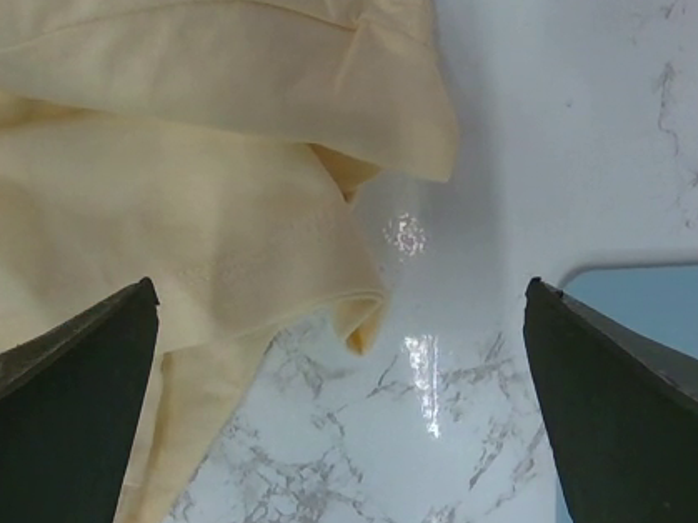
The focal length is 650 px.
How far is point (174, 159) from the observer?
0.624ft

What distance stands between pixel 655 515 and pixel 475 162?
135 millimetres

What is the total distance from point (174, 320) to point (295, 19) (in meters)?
0.096

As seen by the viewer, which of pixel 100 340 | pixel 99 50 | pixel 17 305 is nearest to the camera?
pixel 100 340

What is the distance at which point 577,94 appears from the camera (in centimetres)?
20.5

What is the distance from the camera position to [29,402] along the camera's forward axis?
0.092m

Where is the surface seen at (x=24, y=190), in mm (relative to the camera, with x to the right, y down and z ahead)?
(-98, -22, 195)

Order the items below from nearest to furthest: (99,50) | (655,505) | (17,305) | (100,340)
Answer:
(655,505) → (100,340) → (99,50) → (17,305)

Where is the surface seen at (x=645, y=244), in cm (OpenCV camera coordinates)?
(9.7, -0.6, 21.3)

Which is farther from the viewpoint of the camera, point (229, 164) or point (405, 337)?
point (405, 337)

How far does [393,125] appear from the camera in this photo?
7.33 inches

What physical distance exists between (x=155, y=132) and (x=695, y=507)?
163mm

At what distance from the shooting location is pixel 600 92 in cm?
20.5

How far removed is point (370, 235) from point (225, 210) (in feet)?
0.160

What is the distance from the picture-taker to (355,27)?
193 mm

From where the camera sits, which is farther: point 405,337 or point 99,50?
point 405,337

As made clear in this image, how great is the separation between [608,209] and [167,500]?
6.89 inches

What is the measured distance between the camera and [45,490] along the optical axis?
9.8cm

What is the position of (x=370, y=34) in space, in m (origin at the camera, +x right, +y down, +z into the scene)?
(0.007, -0.069, 0.193)

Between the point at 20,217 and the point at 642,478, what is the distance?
17.9 centimetres

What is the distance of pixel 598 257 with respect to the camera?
21.4 cm

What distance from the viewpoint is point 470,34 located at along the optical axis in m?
0.201

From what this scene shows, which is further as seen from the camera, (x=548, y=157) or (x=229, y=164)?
(x=548, y=157)
